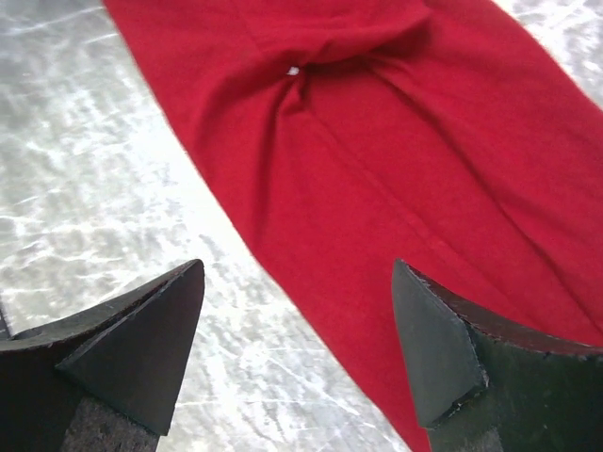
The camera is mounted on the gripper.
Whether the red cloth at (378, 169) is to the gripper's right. yes
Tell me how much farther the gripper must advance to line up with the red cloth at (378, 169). Roughly 13.3 cm.
